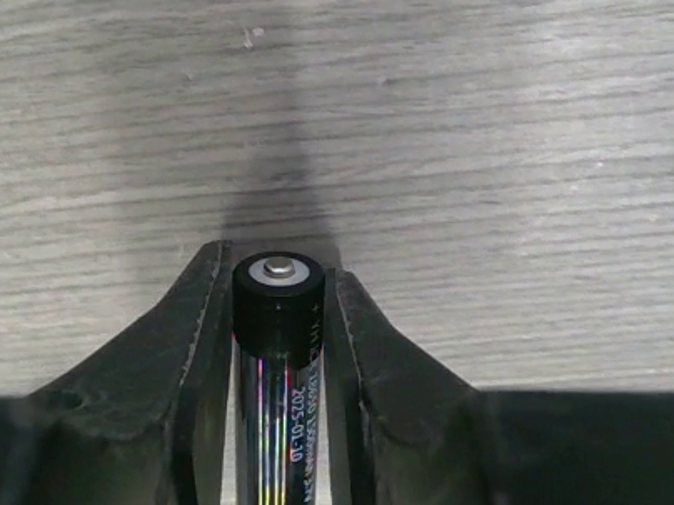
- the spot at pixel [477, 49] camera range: 136 millimeters
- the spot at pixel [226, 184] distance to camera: 147 millimeters
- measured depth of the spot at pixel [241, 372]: 96 millimeters
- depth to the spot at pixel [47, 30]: 132 millimeters
